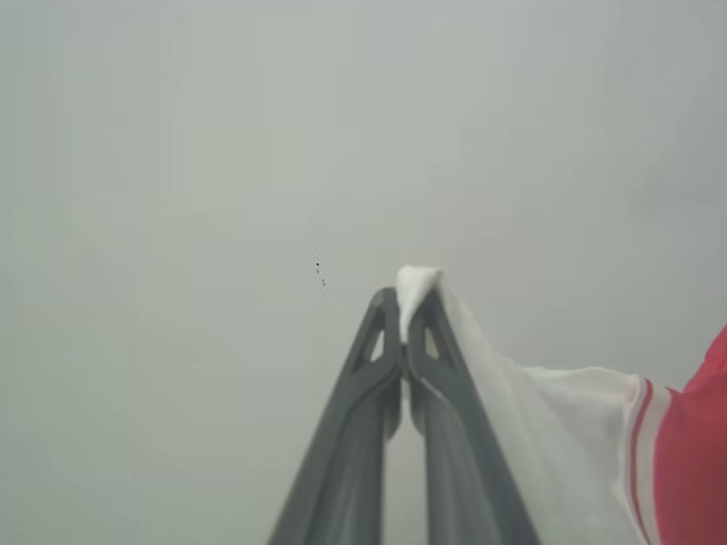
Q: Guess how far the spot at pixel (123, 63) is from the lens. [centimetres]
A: ~67.1 cm
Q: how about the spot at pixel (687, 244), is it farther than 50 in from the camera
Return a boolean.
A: false
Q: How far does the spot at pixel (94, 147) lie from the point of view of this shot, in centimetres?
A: ~64.9 cm
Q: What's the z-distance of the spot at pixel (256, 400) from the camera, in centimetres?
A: ~63.1 cm
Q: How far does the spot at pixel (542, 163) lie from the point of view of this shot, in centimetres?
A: ~77.5 cm
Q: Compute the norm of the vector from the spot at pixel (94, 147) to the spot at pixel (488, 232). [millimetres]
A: ~583 mm
